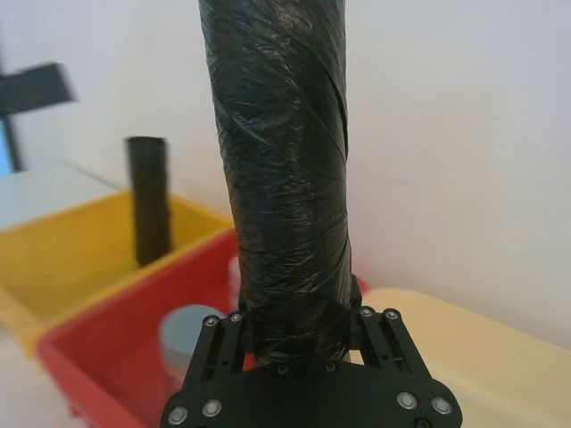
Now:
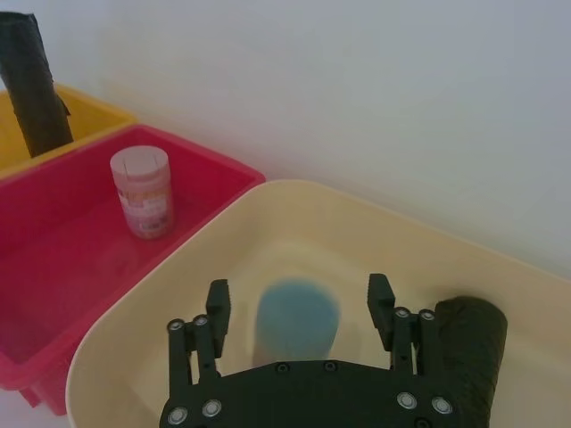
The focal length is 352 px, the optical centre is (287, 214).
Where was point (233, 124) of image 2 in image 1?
hidden
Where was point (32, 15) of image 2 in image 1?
[164, 139]
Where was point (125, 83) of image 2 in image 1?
[213, 186]
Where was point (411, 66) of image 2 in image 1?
[505, 193]
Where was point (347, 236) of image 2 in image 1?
[445, 342]
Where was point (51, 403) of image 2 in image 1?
out of view
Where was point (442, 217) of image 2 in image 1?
[536, 325]
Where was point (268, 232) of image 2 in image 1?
hidden
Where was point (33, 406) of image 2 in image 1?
out of view
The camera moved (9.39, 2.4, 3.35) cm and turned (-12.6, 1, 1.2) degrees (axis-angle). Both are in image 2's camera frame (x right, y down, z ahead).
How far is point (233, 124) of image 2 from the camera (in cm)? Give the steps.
Match in image 1: hidden, so can't triangulate
Estimated depth ≈ 39.9 cm
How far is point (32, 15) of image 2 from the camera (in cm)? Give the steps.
Match in image 1: (164, 139)
Lens distortion: small
With the camera's turn undone = (164, 139) rotated by (12.6, -1, -1.2) degrees = (145, 55)
Parallax in x = 145 − 32 = 113 px
Pixels from centre = 145 − 287 = -142 px
Depth = (focal length × move right − pixels from centre × move ahead) / parallax = (352 × 9.39 − (-142) × 3.35) / 113 = (3305.28 − (-475.7)) / 113 = 3780.98 / 113 = 33.5 cm
